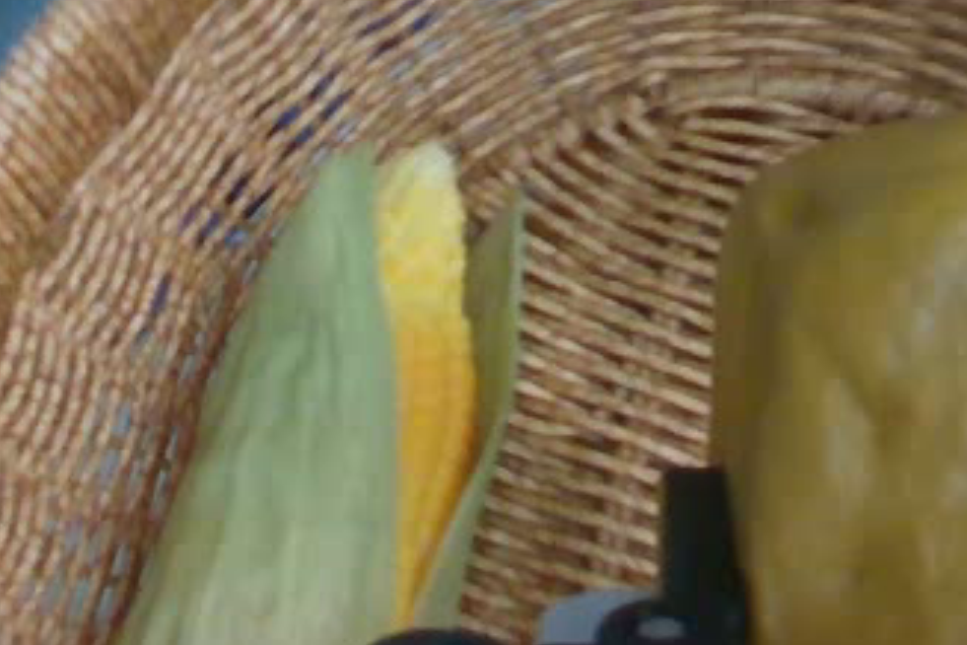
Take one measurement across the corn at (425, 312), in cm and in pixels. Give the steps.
Physical size ≈ 6.7 cm
Edges: (417, 150), (438, 543)
Size in pixels = √((438 − 417)² + (543 − 150)²) = 394 px
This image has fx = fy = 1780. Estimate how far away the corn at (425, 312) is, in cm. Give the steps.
Distance from the camera = focal length × physical size ÷ size in pixels = 1780 × 6.7 ÷ 394 = 30.3 cm
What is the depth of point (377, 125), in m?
0.33
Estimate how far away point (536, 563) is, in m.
0.32
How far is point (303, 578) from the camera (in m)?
0.26
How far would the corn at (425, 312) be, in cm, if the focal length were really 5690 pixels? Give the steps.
Distance from the camera = focal length × physical size ÷ size in pixels = 5690 × 6.7 ÷ 394 = 96.8 cm
